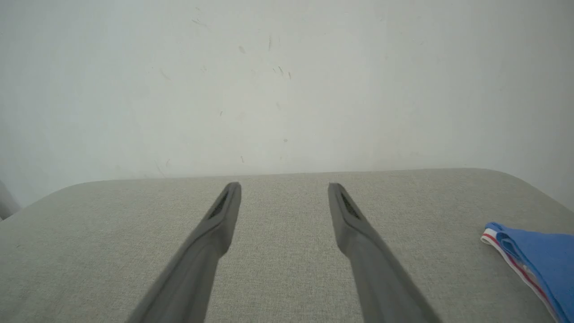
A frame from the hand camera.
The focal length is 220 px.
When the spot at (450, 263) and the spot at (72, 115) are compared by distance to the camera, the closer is the spot at (450, 263).
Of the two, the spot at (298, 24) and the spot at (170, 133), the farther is the spot at (170, 133).
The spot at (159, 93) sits 538 mm from the camera.
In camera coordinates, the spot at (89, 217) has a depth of 359 mm.
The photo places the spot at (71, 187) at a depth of 520 mm.
